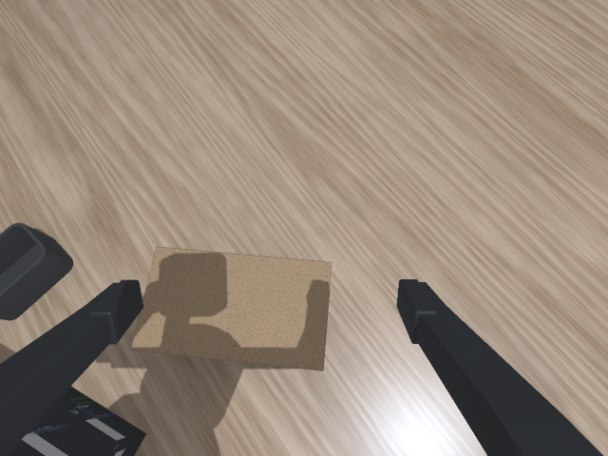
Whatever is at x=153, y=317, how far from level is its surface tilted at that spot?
about 0°
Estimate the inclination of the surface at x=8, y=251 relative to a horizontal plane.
about 90°
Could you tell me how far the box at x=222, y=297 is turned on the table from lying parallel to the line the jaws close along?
about 6°
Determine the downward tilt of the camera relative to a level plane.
about 70°
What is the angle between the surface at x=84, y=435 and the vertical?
about 0°
